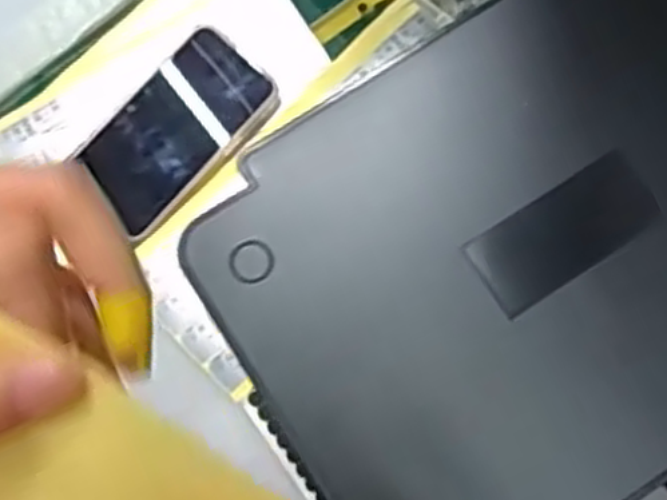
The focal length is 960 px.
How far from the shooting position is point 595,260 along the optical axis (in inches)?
10.45

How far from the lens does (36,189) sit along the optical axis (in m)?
0.23

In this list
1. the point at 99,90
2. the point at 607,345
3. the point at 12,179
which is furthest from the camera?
the point at 99,90

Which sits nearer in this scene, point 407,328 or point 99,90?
point 407,328

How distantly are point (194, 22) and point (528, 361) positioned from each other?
0.47 metres

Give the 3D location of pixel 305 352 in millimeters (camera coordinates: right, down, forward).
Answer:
(-8, 29, 271)

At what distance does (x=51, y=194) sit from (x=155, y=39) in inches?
18.47

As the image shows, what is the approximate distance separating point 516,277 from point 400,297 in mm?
33

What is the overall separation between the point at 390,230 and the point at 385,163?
19 mm

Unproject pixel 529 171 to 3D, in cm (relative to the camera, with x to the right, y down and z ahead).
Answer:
(5.6, -2.2, 27.2)

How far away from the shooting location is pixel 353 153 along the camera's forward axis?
275mm

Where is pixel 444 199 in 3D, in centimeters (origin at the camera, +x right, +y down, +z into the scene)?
(3.2, -1.4, 27.1)

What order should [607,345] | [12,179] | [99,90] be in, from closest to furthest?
[12,179] → [607,345] → [99,90]

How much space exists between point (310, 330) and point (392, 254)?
0.103 feet

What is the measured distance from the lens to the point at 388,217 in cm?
27.2

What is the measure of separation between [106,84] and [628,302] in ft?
1.60

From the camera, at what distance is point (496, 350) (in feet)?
0.87

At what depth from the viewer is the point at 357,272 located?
27.2cm

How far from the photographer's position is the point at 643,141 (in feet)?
0.89

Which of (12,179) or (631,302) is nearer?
(12,179)

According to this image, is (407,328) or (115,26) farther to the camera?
(115,26)

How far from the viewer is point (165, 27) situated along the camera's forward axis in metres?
0.68

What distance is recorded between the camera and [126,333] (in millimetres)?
232
